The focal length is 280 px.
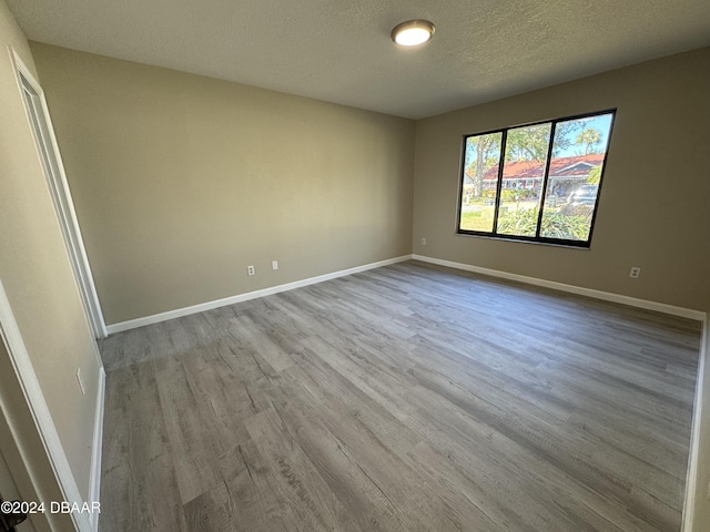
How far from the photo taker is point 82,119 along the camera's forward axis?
2.40 metres

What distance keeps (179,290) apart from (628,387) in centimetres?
405

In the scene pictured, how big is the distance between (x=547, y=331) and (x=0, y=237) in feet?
11.5

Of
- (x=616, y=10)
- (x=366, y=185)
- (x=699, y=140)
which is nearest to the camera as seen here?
(x=616, y=10)

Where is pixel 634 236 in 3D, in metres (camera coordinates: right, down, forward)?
(3.10, -0.33, 3.09)

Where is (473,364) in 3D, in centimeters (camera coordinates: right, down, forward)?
(92, 77, 216)

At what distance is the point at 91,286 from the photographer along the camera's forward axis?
2551mm

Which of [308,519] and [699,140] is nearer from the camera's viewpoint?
[308,519]

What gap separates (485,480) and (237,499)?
114 centimetres

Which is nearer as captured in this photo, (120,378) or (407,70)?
(120,378)

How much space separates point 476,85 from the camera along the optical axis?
10.9ft

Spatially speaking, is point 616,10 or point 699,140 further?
point 699,140

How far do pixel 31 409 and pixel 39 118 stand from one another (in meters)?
2.52

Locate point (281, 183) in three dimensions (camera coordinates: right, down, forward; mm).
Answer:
(-963, -1079, 3621)

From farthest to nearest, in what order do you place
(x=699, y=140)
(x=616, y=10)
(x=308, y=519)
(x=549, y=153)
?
(x=549, y=153) → (x=699, y=140) → (x=616, y=10) → (x=308, y=519)

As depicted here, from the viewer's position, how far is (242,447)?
4.92 ft

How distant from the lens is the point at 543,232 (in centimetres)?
382

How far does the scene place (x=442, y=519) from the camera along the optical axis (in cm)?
115

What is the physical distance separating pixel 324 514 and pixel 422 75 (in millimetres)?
3705

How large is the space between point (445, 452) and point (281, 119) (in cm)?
373

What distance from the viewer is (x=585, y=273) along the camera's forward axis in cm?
348

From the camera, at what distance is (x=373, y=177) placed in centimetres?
464

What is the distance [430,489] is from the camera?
1.27 meters
